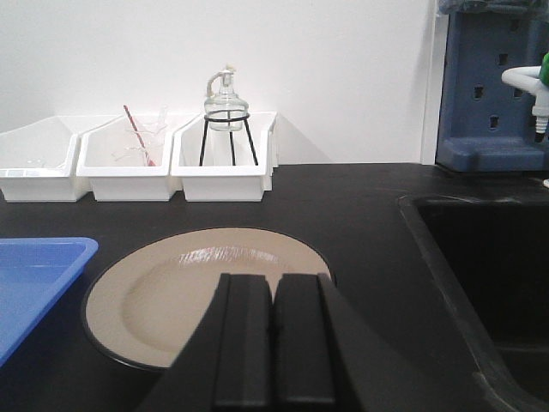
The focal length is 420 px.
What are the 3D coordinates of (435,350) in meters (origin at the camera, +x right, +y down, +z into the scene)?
(0.139, 0.135, 0.367)

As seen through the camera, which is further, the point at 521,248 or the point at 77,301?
the point at 521,248

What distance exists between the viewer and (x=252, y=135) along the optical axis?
2.544 feet

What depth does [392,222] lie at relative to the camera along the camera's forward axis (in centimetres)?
61.1

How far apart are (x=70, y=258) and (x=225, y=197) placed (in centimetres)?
26.0

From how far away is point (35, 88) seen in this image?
876 millimetres

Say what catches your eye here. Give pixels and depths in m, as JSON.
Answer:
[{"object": "sink", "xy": [485, 278], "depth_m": 0.705}, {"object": "glossy plate", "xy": [164, 300], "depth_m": 0.405}, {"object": "counter", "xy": [360, 215], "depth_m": 0.638}]

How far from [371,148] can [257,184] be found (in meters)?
0.303

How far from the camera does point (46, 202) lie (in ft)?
2.403

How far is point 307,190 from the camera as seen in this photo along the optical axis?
747 mm

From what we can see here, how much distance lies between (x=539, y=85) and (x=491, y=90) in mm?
278

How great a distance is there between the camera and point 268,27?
2.636 feet

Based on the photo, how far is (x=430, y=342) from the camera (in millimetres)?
377

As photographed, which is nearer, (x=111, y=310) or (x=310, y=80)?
(x=111, y=310)

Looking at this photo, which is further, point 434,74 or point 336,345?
point 434,74

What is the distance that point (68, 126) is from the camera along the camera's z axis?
89.2 cm

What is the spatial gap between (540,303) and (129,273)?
0.662 metres

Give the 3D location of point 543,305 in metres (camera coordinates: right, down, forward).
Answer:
(0.450, 0.188, 0.712)
